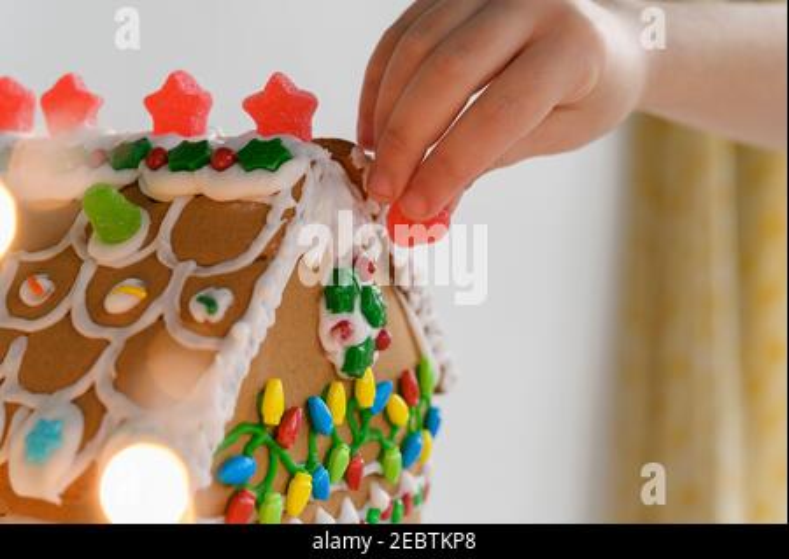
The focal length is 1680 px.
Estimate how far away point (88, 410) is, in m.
0.498
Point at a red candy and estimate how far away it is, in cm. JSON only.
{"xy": [283, 109], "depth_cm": 55.2}
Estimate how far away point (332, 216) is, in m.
0.541
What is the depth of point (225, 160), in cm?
53.2
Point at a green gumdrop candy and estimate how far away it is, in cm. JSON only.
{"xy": [111, 214], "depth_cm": 52.6}
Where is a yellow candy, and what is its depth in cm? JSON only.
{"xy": [272, 402], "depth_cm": 50.7}
